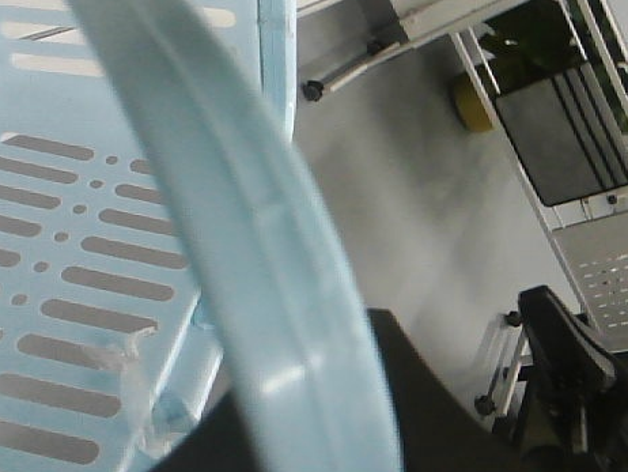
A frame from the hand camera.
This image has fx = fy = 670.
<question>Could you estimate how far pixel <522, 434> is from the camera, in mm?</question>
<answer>561mm</answer>
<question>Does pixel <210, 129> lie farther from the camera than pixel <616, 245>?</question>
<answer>nope</answer>
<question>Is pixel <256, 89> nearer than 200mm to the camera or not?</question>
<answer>yep</answer>
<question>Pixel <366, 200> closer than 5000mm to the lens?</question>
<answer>yep</answer>
